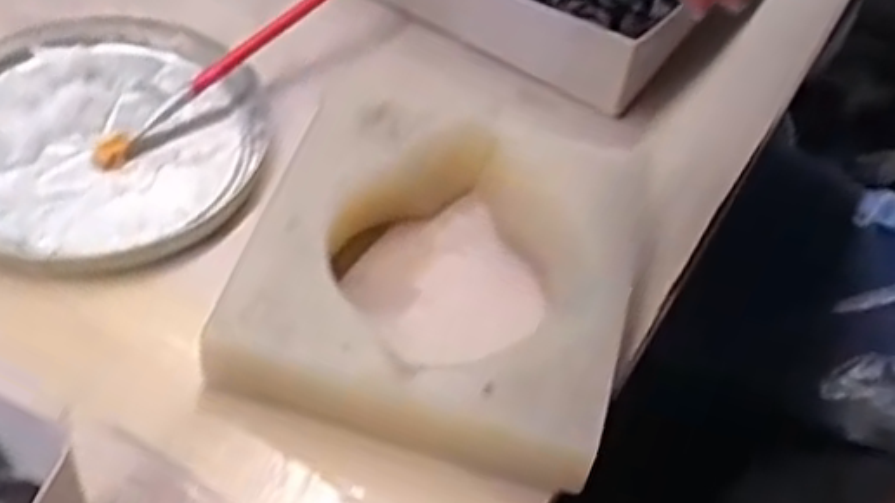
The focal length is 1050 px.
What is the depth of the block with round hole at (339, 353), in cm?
35.6
